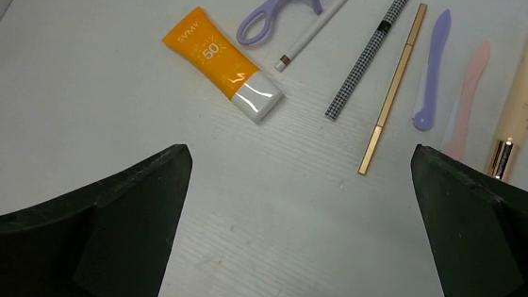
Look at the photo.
Suppose the white cap seen at (256, 96) gets carried past the checkered pencil seen at (370, 55) to its far side. Would it go right or left across the image? right
If the arm adds an item to the left end of the row formed by the checkered pencil seen at (370, 55) and the beige tube, which one does it go next to, the checkered pencil seen at (370, 55) or the beige tube? the checkered pencil
Wedging a spacer between the gold pencil seen at (393, 89) and the beige tube, should it be placed just left or right of the beige tube in the image? left
For 'the gripper does not have the gold pencil seen at (393, 89) on its ___ side' to be inaccurate in the camera view, which word goes in the blank, left or right? right
